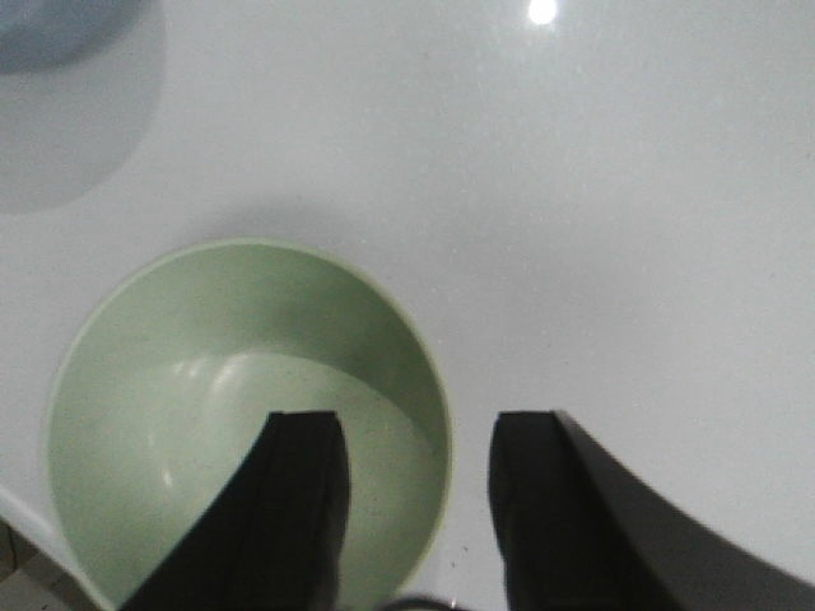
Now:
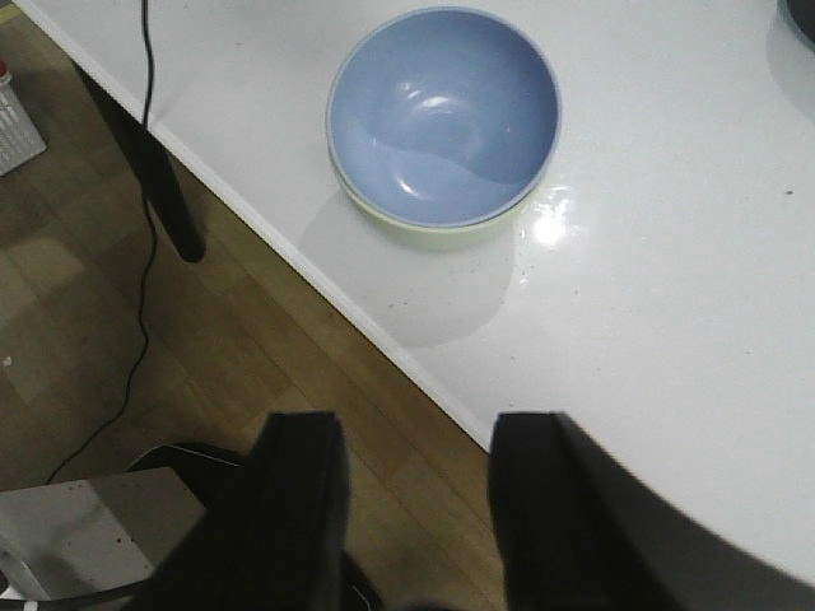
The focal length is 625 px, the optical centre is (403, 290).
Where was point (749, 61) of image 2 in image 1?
[811, 19]
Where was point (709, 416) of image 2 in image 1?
out of view
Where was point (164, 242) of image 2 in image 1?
hidden
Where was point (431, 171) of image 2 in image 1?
hidden
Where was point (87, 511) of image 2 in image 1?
out of view
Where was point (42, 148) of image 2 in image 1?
out of view
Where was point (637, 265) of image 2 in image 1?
hidden
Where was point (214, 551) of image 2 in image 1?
on the gripper
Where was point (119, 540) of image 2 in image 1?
out of view
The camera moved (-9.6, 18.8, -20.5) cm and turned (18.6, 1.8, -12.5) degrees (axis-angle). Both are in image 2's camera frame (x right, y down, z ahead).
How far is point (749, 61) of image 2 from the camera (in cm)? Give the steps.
Match in image 1: (811, 19)
Lens distortion: small
Without the rotation = (811, 19) rotated by (-18.6, -1.8, 12.5) degrees = (785, 321)
Shift in y = 321 − 61 = 260 px
Pixels from centre = 321 − 290 = 31 px
Depth = (focal length × move down − pixels from centre × move ahead) ÷ shift = (625 × 18.8 − 31 × (-20.5)) ÷ 260 = (11750 − (-635.5)) ÷ 260 = 12385.5 ÷ 260 = 47.6 cm
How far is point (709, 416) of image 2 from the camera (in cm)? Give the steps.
Match in image 1: out of view, so can't triangulate
Depth ≈ 35.8 cm
